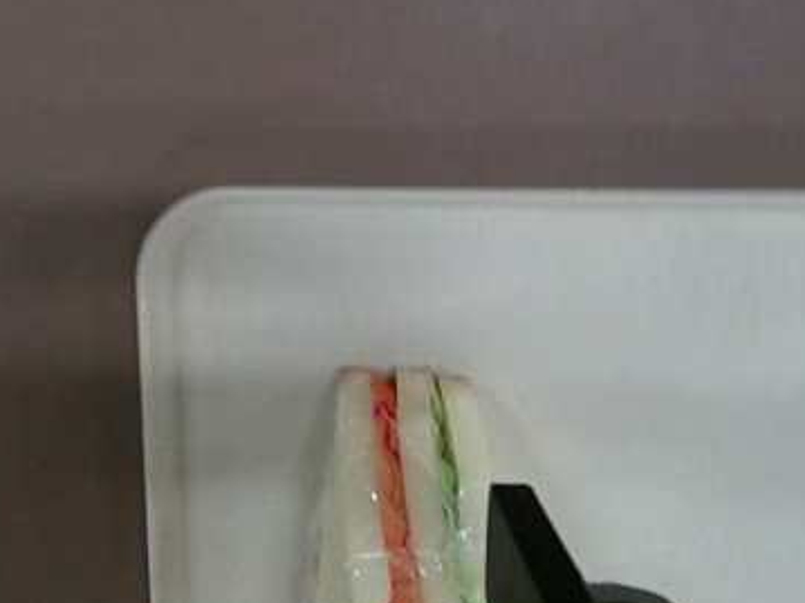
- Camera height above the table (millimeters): 300
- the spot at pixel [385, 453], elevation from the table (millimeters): 30
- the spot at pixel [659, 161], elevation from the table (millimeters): 0
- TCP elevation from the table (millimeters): 149
